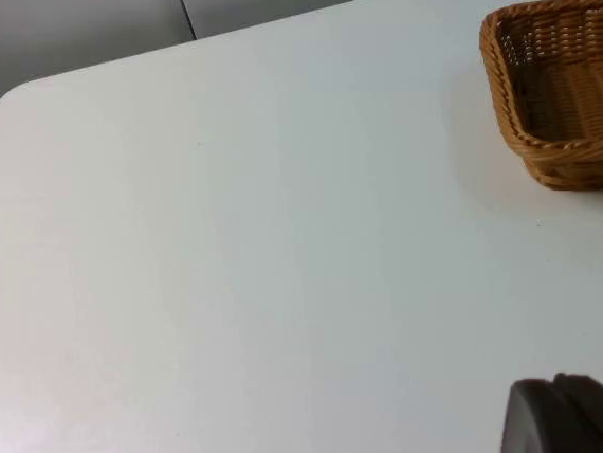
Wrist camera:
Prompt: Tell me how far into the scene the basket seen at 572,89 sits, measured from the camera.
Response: approximately 58.3 cm

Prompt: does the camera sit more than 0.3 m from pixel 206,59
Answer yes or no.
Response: yes

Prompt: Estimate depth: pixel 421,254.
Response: approximately 50.5 cm

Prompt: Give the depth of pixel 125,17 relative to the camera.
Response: approximately 81.3 cm

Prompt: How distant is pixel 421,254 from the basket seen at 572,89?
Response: approximately 22.1 cm

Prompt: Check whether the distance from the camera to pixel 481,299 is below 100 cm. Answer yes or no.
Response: yes

